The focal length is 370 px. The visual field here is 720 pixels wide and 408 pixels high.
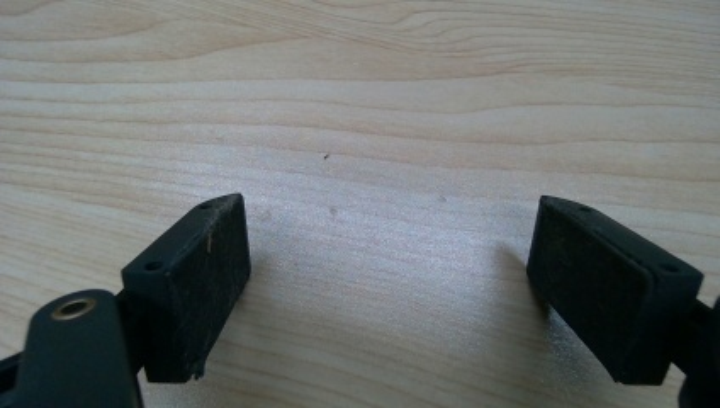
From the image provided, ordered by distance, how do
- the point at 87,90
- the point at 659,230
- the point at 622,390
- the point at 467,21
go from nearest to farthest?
the point at 622,390 → the point at 659,230 → the point at 87,90 → the point at 467,21

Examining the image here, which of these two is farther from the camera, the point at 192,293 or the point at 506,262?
the point at 506,262

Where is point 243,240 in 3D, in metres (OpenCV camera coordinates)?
(-0.028, 0.009, 0.089)

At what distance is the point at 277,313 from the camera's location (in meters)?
0.097

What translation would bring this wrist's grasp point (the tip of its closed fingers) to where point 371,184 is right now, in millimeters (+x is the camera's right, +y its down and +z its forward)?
(-5, -13, 3)

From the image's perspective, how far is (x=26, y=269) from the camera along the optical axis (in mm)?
101

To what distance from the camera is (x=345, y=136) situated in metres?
0.123

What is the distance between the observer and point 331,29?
0.486ft

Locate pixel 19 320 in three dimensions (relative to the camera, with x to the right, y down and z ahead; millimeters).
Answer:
(-88, 30, 95)

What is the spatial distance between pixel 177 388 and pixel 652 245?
10.1 centimetres

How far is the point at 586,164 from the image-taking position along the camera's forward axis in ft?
0.393

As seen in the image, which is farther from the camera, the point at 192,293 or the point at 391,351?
the point at 391,351

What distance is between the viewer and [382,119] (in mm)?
127

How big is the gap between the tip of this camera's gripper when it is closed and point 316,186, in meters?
0.025

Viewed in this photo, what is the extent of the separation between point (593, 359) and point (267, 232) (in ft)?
0.303

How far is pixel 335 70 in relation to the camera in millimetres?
138

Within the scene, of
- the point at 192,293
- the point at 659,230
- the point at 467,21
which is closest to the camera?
the point at 192,293

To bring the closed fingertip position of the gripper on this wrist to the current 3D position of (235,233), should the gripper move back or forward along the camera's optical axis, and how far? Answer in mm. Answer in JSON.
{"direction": "back", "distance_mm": 33}

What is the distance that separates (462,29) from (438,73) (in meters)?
0.028

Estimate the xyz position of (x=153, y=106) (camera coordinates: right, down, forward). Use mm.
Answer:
(-72, -34, 129)

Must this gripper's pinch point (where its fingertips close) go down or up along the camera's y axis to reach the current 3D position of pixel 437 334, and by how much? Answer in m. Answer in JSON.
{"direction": "down", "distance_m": 0.027}

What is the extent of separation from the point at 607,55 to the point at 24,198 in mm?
209

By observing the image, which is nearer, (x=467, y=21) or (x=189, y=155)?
(x=189, y=155)

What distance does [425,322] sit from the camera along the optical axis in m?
0.096

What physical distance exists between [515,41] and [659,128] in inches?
2.37

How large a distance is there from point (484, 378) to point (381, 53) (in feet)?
0.379

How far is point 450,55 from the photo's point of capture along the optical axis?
0.142 m
